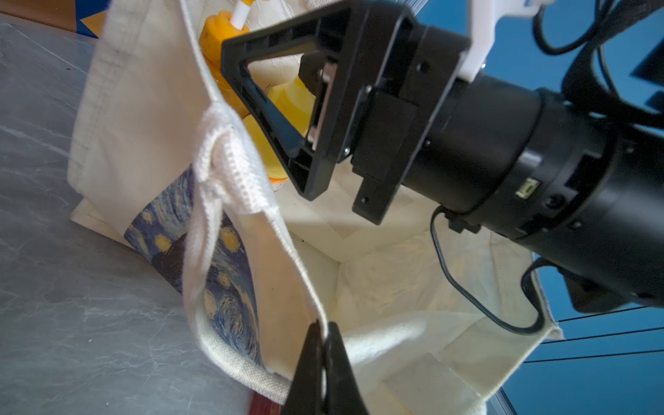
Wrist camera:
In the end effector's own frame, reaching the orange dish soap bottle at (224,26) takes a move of 6.6 centimeters left, 11.6 centimeters up and 12.4 centimeters forward.
